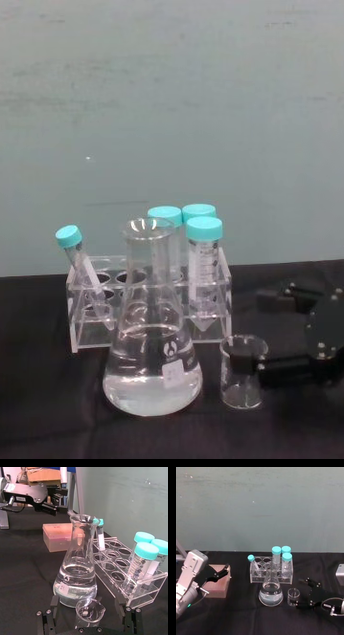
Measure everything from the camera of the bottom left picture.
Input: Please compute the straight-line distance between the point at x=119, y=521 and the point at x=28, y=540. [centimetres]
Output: 74.2 centimetres.
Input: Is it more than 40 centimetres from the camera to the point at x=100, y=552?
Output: No.
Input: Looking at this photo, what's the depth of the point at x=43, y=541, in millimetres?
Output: 438 millimetres.
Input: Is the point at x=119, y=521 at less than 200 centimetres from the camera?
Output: Yes.
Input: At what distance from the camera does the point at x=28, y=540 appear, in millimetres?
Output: 428 millimetres.
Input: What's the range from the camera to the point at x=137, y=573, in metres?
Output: 0.227 metres.
